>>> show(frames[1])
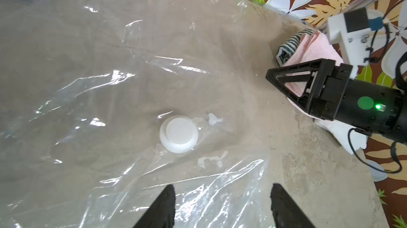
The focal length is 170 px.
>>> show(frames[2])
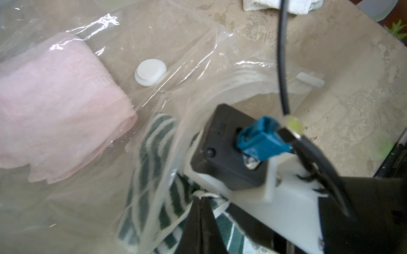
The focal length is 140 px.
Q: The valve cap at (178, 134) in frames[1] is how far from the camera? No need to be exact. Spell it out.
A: twenty-four centimetres
